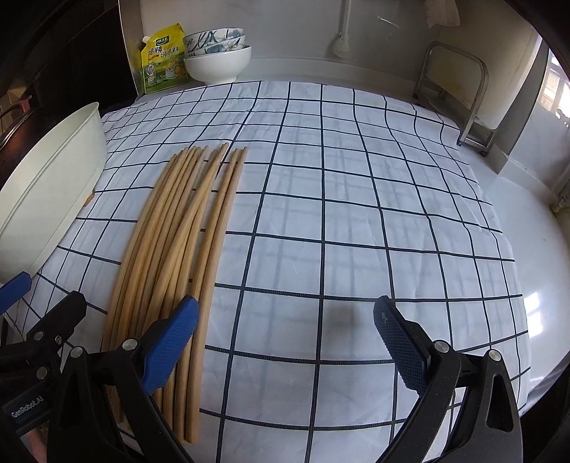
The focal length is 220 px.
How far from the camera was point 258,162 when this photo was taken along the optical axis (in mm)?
191

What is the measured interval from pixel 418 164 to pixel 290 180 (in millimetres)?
152

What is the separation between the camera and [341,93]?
0.254 metres

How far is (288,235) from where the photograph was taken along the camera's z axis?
0.489 feet

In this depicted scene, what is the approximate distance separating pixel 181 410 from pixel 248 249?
0.110 m

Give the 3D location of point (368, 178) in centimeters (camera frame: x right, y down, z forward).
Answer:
(7.5, -5.9, 18.5)

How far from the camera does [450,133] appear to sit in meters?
0.232

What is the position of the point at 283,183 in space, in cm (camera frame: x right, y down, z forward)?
(-0.3, -4.9, 17.7)

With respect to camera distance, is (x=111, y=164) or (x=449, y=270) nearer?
(x=449, y=270)

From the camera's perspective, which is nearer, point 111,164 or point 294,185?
point 294,185

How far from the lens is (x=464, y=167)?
0.212 metres

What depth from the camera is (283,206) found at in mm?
163

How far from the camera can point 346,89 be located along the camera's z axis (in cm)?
25.2

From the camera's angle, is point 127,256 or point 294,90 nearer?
point 127,256

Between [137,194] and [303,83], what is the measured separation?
0.265 metres

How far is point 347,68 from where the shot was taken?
1.162 ft

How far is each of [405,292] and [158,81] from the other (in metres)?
0.617
